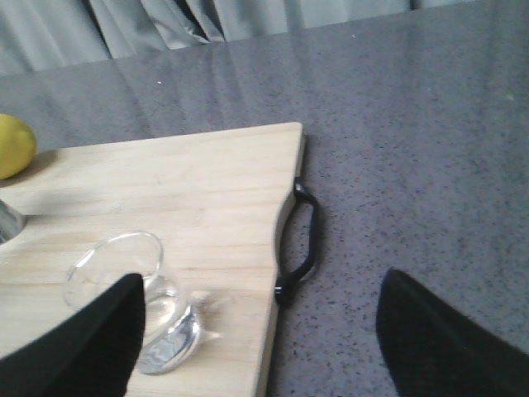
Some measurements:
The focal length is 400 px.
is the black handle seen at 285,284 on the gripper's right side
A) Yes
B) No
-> A) Yes
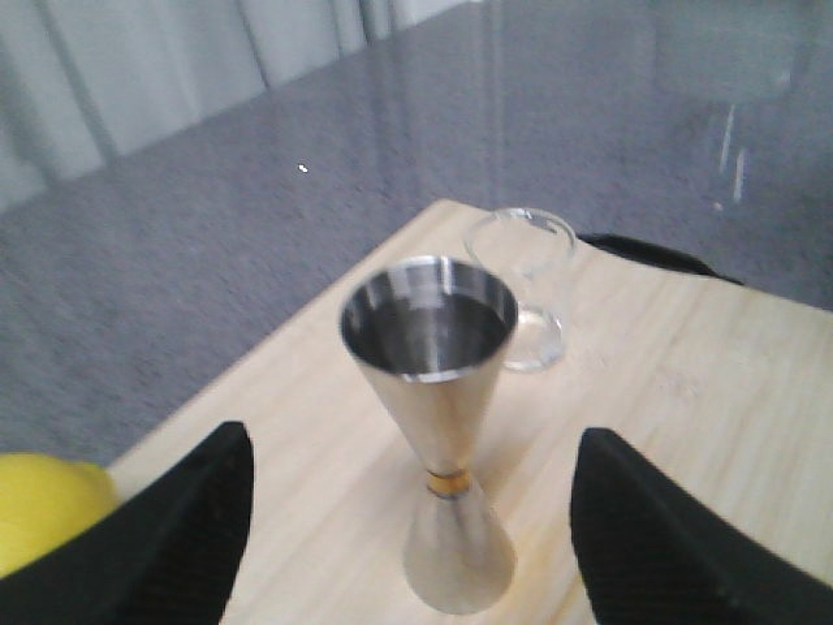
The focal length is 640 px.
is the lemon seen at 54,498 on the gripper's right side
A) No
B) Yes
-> A) No
